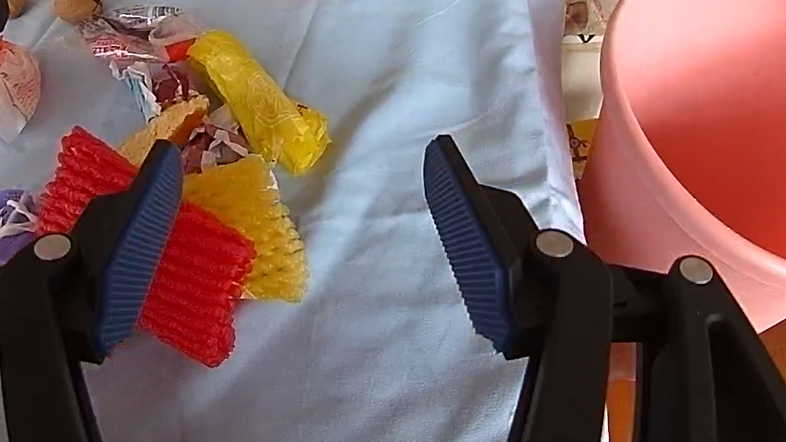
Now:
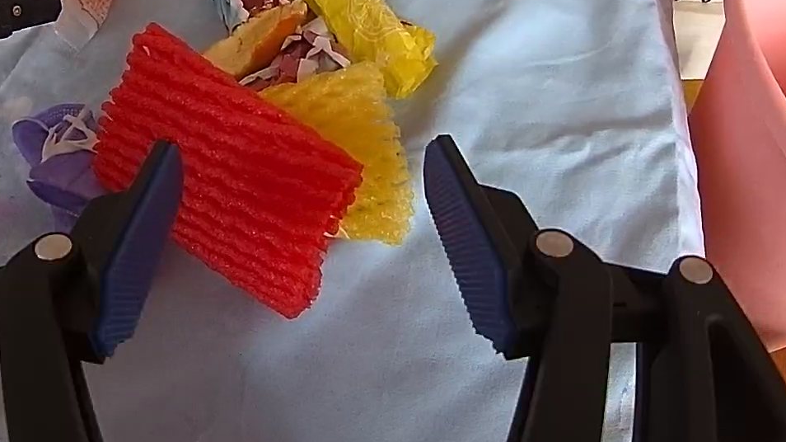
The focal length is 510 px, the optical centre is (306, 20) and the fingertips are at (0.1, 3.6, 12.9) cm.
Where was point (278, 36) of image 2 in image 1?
[186, 129]
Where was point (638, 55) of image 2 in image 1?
[516, 120]
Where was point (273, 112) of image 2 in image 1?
[184, 196]
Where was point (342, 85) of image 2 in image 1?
[237, 175]
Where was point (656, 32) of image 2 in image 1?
[534, 96]
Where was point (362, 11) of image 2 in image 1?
[259, 100]
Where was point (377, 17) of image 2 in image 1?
[273, 106]
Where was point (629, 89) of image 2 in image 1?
[508, 152]
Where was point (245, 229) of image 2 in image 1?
[165, 294]
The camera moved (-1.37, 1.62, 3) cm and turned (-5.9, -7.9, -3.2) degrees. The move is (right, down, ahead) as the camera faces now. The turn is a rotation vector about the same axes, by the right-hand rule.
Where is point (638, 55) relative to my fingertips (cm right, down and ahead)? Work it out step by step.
In image 1: (516, 120)
Lens distortion: too large to triangulate
Depth ≈ 18.3 cm
Right of the camera ≈ 14.2 cm
Down from the camera ≈ 1.5 cm
Offset = (right, down, depth) - fingertips = (14.2, 1.5, 18.3) - (0.1, 3.6, 12.9) = (14.1, -2.1, 5.4) cm
Would the fingertips close on that exact spot? no
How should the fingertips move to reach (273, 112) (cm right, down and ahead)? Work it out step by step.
In image 1: (184, 196)
Lens distortion: too large to triangulate
Depth ≈ 13.9 cm
Right of the camera = (x - centre x) * depth / focal length = (273 - 306) * 13.9 / 510 = -0.9 cm
Down from the camera = (y - centre y) * depth / focal length = (112 - 20) * 13.9 / 510 = 2.5 cm
Offset = (right, down, depth) - fingertips = (-0.9, 2.5, 13.9) - (0.1, 3.6, 12.9) = (-1.0, -1.1, 1.0) cm
Would the fingertips close on that exact spot? maybe
